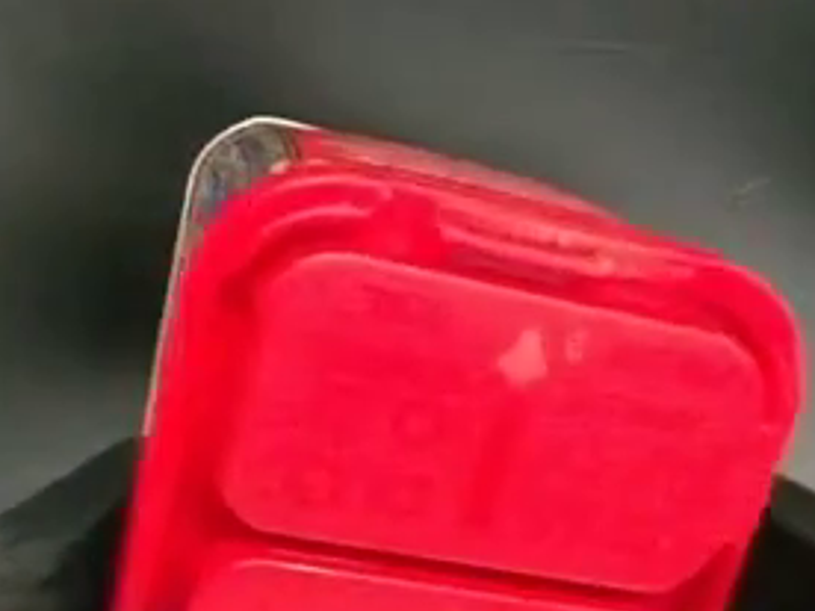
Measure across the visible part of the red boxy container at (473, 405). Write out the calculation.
Actual size ≈ 5.1 cm
Edge pixels: (138, 485), (727, 594)
Apparent size = √((727 - 138)² + (594 - 485)²) = 599 px
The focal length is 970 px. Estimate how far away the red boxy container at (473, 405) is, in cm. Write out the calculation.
Distance = focal length × actual size / apparent size = 970 × 5.1 / 599 = 8.3 cm
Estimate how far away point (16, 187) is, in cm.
14.3
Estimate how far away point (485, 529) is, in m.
0.079
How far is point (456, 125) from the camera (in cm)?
14.9
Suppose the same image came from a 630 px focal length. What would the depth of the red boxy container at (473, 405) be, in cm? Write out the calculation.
Distance = focal length × actual size / apparent size = 630 × 5.1 / 599 = 5.4 cm
